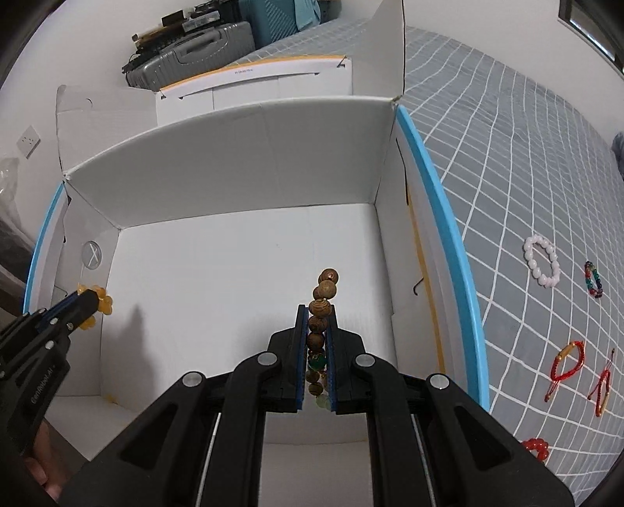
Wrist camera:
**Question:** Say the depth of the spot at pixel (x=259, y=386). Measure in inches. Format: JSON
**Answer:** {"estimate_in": 2.4}

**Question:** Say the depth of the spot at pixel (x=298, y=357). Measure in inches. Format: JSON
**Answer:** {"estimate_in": 3.1}

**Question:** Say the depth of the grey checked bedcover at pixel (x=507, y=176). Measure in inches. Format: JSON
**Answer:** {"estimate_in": 11.1}

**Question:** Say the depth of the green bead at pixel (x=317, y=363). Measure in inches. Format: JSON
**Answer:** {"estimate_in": 4.0}

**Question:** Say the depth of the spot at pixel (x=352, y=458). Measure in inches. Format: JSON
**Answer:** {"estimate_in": 5.5}

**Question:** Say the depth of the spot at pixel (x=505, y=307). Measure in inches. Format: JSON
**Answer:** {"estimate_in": 7.2}

